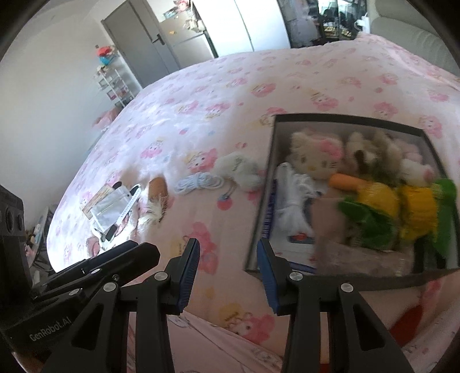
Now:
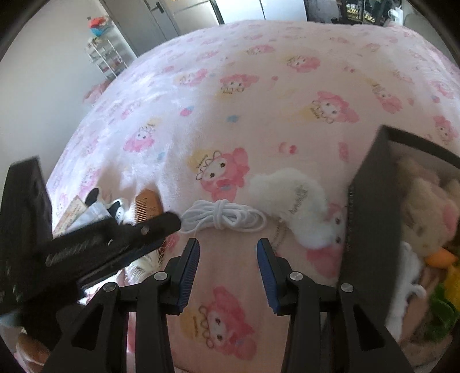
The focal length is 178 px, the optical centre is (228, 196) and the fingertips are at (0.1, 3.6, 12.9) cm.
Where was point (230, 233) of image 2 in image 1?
[204, 190]
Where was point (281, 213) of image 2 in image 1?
[229, 173]
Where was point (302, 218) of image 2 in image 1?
[239, 172]
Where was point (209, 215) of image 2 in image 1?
[191, 181]
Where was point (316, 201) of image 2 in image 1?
[248, 164]
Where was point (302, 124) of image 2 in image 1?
[252, 129]
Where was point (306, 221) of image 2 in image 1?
[241, 174]
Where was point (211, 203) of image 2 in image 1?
[192, 175]
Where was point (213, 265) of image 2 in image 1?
[193, 209]
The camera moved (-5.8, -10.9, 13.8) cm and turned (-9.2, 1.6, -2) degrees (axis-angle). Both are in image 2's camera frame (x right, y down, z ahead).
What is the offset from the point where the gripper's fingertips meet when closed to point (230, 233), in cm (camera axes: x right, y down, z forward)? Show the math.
Match in image 1: (204, 190)
Lens distortion: small
With the camera's turn undone = (204, 190) rotated by (9.2, -1.6, 2) degrees = (199, 160)
Parallax in y = 160 - 233 = -73 px
Pixels from centre = 160 - 196 = -36 px
Depth = (focal length * move down - pixels from centre * move ahead) / parallax = (178 * (-10.9) - (-36) * 13.8) / (-73) = (-1940.2 - (-496.8)) / (-73) = -1443.4 / (-73) = 19.8 cm
Right of the camera = (x - centre x) * depth / focal length = (230 - 228) * 19.8 / 178 = 0.2 cm
Down from the camera = (y - centre y) * depth / focal length = (233 - 196) * 19.8 / 178 = 4.1 cm
From the fingertips = (right, down, depth) - fingertips = (0.2, 4.1, 19.8) - (0.1, 3.6, 12.9) = (0.1, 0.5, 6.9) cm
Between the fingers? no
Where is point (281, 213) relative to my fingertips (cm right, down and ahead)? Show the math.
Match in image 1: (229, 173)
Lens distortion: small
With the camera's turn undone = (229, 173) rotated by (9.2, -1.6, 2) degrees = (225, 143)
Parallax in y = 143 - 213 = -70 px
Pixels from centre = 143 - 196 = -53 px
Depth = (focal length * move down - pixels from centre * move ahead) / parallax = (178 * (-10.9) - (-53) * 13.8) / (-70) = (-1940.2 - (-731.4)) / (-70) = -1208.8 / (-70) = 17.3 cm
Right of the camera ≈ 5.3 cm
Down from the camera ≈ 1.8 cm
From the fingertips = (right, down, depth) - fingertips = (5.3, 1.8, 17.3) - (0.1, 3.6, 12.9) = (5.2, -1.8, 4.4) cm
Between the fingers? no
